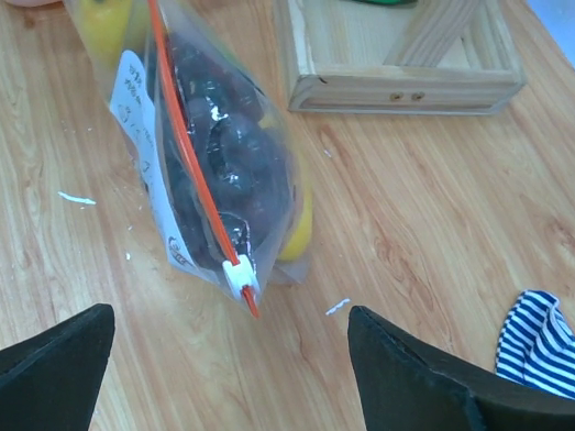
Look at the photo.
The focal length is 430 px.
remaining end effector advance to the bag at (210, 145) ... 7.9 cm
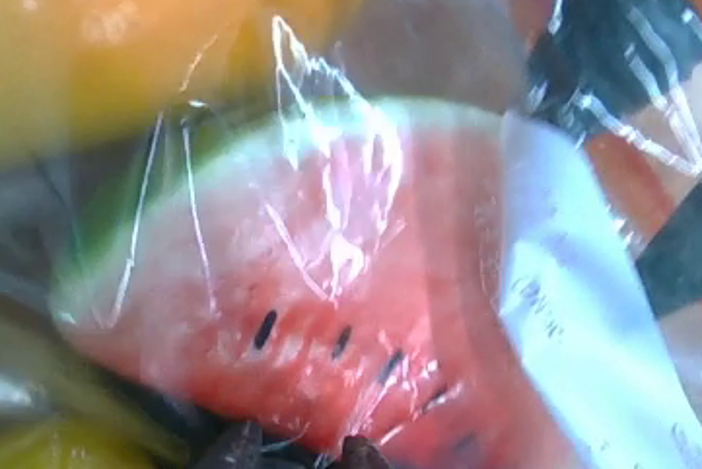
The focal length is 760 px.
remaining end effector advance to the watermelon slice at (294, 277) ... 1.3 cm
